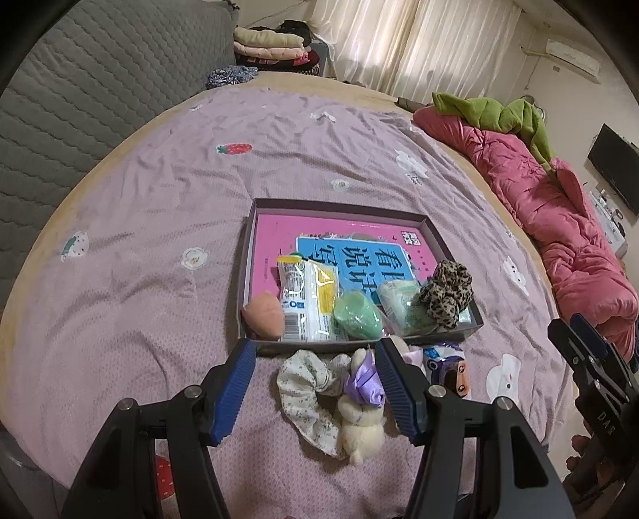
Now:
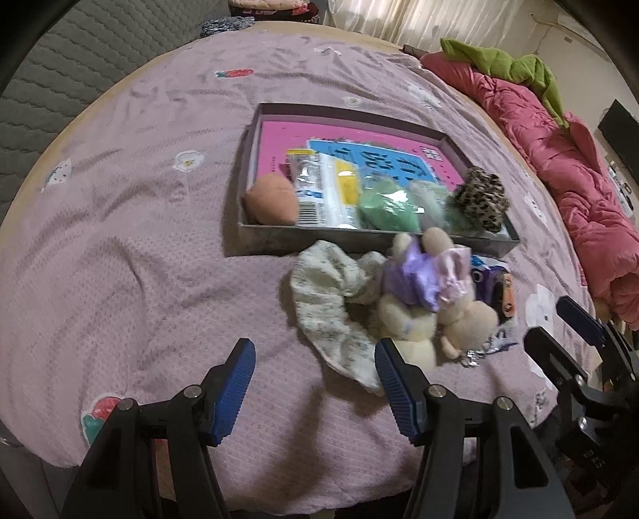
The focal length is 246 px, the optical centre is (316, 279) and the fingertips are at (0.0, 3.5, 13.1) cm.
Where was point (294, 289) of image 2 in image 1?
[280, 386]
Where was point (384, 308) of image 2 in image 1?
[341, 405]
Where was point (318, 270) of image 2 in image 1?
[296, 374]
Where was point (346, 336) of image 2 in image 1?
[316, 420]
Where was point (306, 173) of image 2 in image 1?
[292, 284]
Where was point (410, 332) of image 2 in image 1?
[361, 420]
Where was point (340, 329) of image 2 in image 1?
[312, 415]
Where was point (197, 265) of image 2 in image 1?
[207, 362]
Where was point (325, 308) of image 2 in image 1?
[302, 400]
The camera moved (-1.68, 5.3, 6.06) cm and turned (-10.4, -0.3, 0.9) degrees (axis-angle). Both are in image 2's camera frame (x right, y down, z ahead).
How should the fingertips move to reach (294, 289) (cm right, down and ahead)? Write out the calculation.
Same point in image 1: (280, 386)
Lens distortion: too large to triangulate
Depth ~ 16.3 cm
Right of the camera = (x - centre x) * depth / focal length = (294 - 316) * 16.3 / 246 = -1.5 cm
Down from the camera = (y - centre y) * depth / focal length = (289 - 279) * 16.3 / 246 = 0.7 cm
Offset = (right, down, depth) - fingertips = (-1.5, 0.7, 16.3) - (0.0, 3.5, 13.1) = (-1.5, -2.8, 3.2) cm
Between the fingers? no
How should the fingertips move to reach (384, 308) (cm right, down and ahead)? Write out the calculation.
Same point in image 1: (341, 405)
Lens distortion: too large to triangulate
Depth ~ 14.2 cm
Right of the camera = (x - centre x) * depth / focal length = (384 - 316) * 14.2 / 246 = 3.9 cm
Down from the camera = (y - centre y) * depth / focal length = (308 - 279) * 14.2 / 246 = 1.7 cm
Offset = (right, down, depth) - fingertips = (3.9, 1.7, 14.2) - (0.0, 3.5, 13.1) = (3.9, -1.8, 1.1) cm
Between the fingers? no
